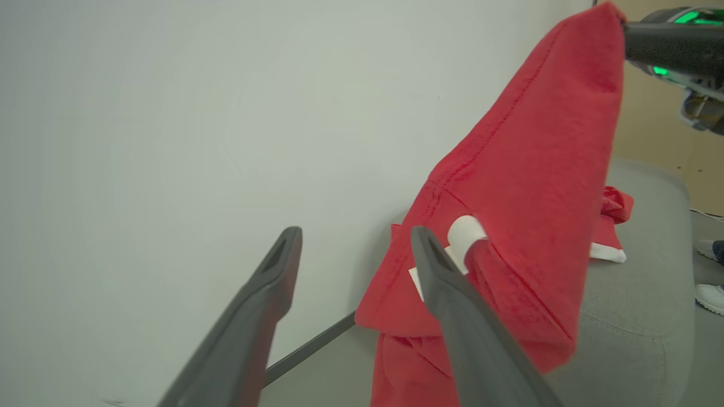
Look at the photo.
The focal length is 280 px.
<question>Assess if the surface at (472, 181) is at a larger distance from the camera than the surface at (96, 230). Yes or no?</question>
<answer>no</answer>
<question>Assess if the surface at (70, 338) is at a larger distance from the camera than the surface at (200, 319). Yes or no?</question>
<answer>no</answer>
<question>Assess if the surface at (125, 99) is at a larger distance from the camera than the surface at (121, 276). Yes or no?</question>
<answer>no</answer>
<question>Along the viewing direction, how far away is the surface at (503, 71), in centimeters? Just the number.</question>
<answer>90.2</answer>
